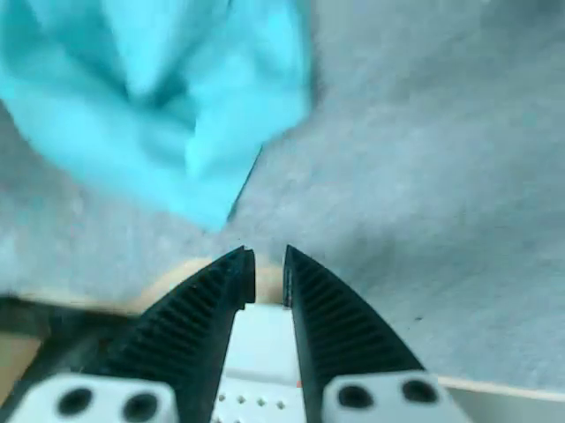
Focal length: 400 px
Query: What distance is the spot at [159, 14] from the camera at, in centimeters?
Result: 15.9 centimeters.
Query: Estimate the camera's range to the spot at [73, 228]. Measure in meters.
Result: 0.227 meters.
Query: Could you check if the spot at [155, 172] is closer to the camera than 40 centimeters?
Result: Yes.
